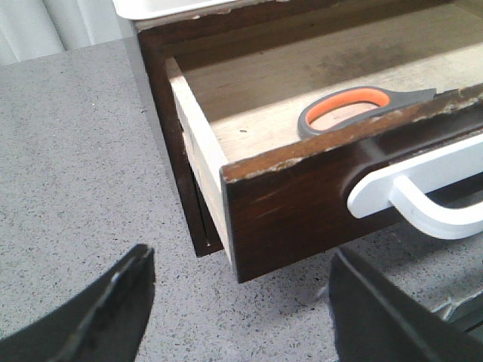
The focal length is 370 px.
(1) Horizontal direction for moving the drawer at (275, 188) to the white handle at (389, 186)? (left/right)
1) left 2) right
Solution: 2
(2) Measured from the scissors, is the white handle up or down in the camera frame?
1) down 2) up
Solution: 1
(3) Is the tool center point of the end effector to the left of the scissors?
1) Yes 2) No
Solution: 1
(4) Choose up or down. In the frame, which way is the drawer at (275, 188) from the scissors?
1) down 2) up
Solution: 1
